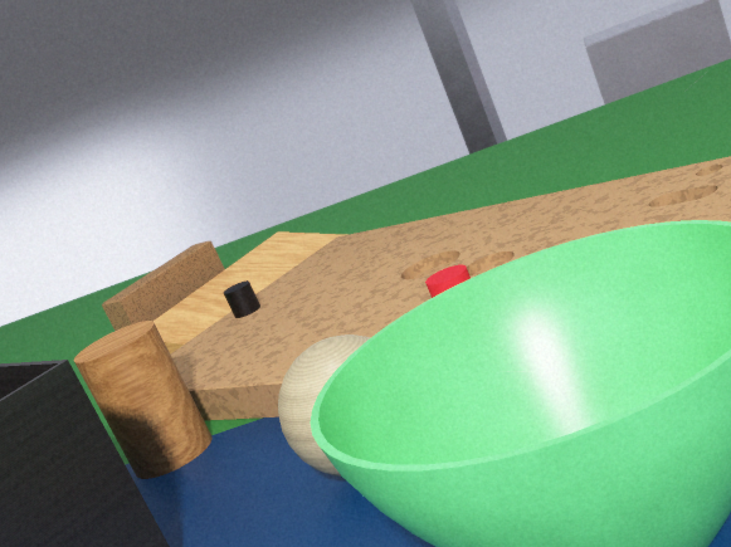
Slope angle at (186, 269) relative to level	90°
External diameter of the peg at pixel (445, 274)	0.014 m
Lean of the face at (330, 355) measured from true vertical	68°
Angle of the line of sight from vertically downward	76°
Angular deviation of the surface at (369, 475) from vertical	10°
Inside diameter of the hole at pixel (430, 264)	0.024 m
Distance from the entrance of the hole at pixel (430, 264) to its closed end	0.005 m
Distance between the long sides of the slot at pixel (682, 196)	0.013 m
